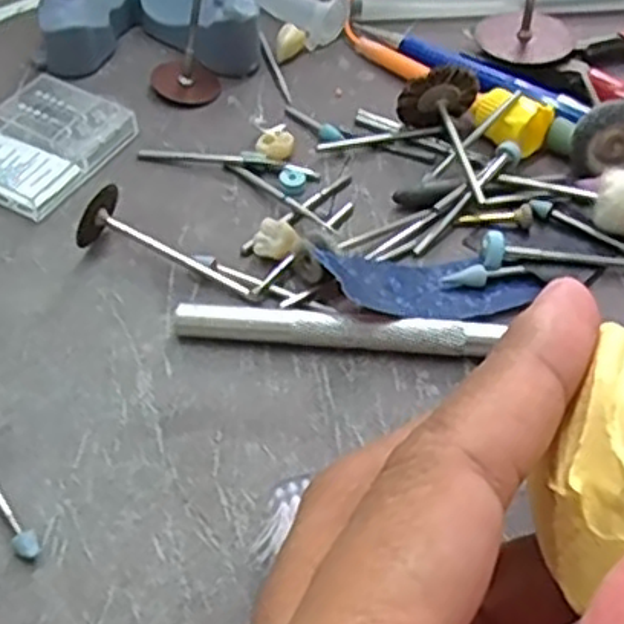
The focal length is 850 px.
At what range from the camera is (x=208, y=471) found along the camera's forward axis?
17.9 cm

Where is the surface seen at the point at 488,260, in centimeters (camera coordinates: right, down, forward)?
(4.5, -1.3, 21.6)

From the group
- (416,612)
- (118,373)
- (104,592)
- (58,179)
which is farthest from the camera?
(58,179)

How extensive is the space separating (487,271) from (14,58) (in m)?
0.161

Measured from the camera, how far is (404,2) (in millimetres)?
294

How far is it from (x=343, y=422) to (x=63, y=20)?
150 mm

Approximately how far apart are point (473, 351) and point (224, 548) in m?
0.073

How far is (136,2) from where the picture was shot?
27.5cm

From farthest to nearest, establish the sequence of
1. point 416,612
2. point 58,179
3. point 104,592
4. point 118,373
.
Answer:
1. point 58,179
2. point 118,373
3. point 104,592
4. point 416,612

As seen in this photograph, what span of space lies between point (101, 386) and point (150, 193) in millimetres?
63

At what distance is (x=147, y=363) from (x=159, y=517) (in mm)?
38

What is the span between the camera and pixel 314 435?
0.186m

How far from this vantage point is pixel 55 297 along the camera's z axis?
0.676ft

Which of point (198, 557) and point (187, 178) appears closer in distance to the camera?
point (198, 557)

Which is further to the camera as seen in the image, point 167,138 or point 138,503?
point 167,138

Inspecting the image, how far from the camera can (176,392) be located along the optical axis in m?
0.191

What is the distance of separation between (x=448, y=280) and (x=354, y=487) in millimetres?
96

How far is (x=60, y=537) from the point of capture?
0.167 meters

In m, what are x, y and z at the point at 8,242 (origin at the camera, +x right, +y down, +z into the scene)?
(-0.076, -0.018, 0.216)

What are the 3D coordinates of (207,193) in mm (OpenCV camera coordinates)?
(-29, -33, 234)

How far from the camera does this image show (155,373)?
19.4 centimetres

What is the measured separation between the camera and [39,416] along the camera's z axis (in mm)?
185

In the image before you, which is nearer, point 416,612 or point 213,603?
point 416,612
